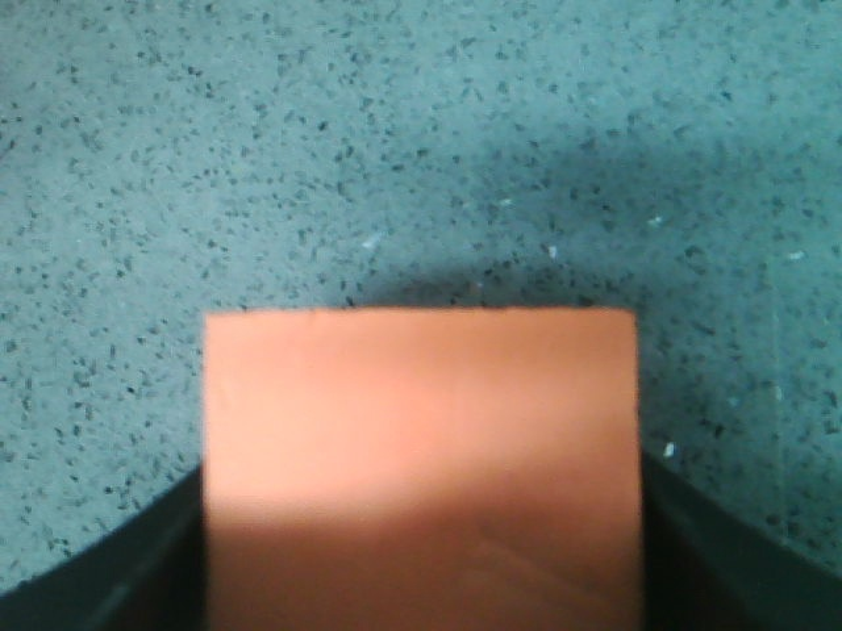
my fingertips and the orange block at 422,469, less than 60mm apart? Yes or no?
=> yes
